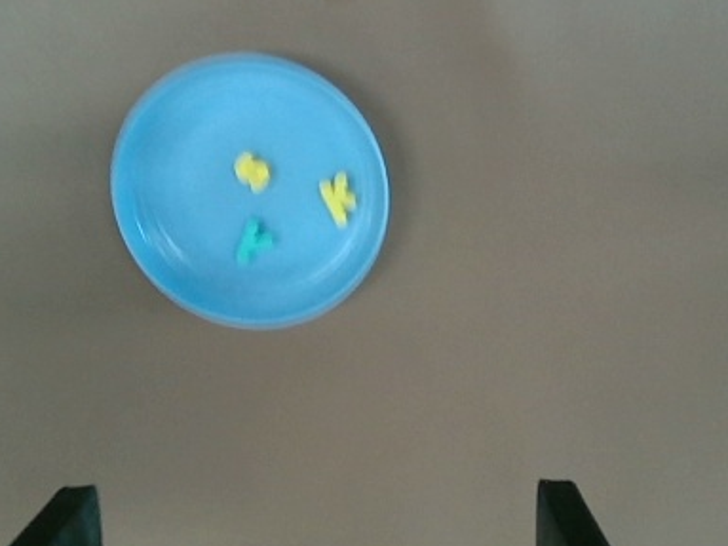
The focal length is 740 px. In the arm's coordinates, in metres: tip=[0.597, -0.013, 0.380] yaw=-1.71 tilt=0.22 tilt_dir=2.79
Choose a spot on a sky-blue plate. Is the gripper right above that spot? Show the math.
Sky-blue plate: pixel (164, 238)
Spot straight below the gripper: (378, 148)
Gap right in the image ≈ -0.161 m
Gap up in the image ≈ -0.070 m
Image right, in the arm's axes = (cos(yaw), sin(yaw)) = (cos(-1.71), sin(-1.71)) = (-0.139, -0.990)
Image up, in the arm's axes = (-sin(yaw), cos(yaw)) = (0.990, -0.139)
Move = gap right * image right + gap up * image up = -0.161 * (-0.139, -0.990) + (-0.070) * (0.990, -0.139) = (-0.047, 0.169) m
New position = tip + move = (0.597, -0.013) + (-0.047, 0.169) = (0.550, 0.156) m
Length of the move = sqrt((-0.047)^2 + 0.169^2) = 0.175 m
Lined up (within 0.02 m)? 0.175 >= 0.02, so no
